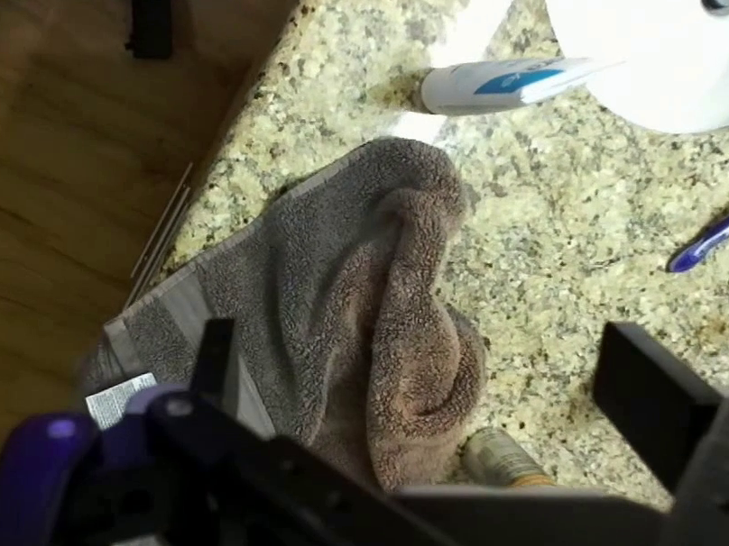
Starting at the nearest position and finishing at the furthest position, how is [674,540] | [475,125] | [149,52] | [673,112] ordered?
[674,540] → [475,125] → [673,112] → [149,52]

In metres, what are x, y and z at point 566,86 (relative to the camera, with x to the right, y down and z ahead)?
(0.105, -0.098, 0.360)

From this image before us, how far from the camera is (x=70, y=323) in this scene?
1399 mm

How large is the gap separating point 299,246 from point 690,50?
1.223 feet

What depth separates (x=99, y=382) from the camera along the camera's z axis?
1.657 feet

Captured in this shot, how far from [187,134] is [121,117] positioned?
0.449 ft

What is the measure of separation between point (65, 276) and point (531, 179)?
3.674 ft

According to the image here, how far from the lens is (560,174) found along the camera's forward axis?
575mm

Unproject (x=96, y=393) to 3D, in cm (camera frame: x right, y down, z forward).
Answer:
(-20.9, 9.5, 50.2)

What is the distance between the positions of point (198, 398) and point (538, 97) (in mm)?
296

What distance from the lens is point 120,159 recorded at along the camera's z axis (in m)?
1.335

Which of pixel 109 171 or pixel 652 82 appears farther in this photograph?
pixel 109 171

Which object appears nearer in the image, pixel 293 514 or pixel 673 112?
pixel 293 514

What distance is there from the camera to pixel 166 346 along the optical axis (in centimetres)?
50.9

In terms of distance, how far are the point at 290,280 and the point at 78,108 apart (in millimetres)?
999

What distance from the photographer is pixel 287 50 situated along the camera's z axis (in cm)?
49.8

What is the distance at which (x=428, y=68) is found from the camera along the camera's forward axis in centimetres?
52.6

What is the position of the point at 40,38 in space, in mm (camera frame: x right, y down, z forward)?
(-634, -461, 1235)

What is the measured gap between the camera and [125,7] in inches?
49.74

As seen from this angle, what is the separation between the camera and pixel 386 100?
52.4 cm

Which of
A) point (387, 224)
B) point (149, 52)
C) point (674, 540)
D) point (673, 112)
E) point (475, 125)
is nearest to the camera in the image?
point (674, 540)

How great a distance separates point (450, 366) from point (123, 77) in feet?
3.520

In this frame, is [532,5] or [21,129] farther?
[21,129]
